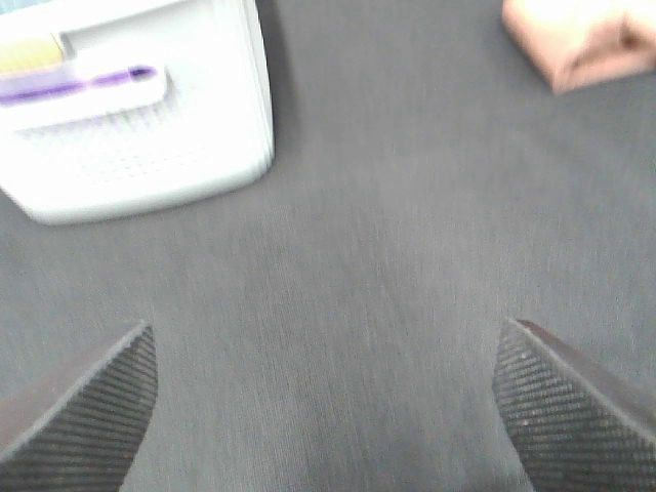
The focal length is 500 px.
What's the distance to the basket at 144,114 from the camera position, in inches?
14.1 in.
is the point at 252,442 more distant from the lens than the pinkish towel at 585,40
Nope.
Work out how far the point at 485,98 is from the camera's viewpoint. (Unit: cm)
51.3 cm.
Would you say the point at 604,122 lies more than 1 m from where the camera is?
Nope.
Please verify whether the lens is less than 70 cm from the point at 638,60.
Yep.
